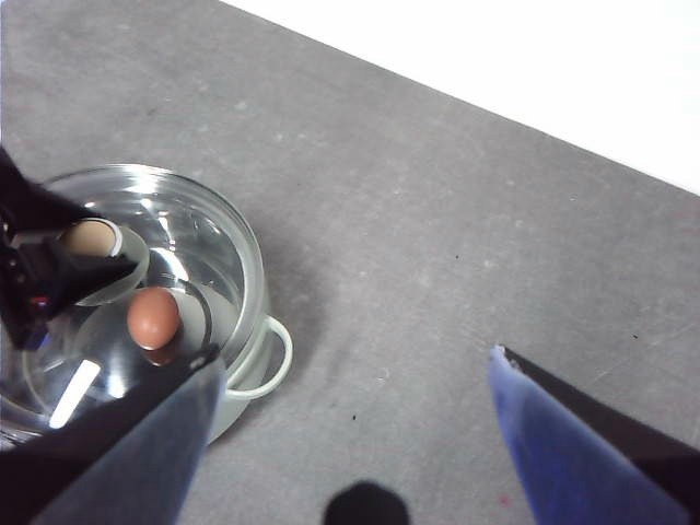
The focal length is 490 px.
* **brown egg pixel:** (154, 316)
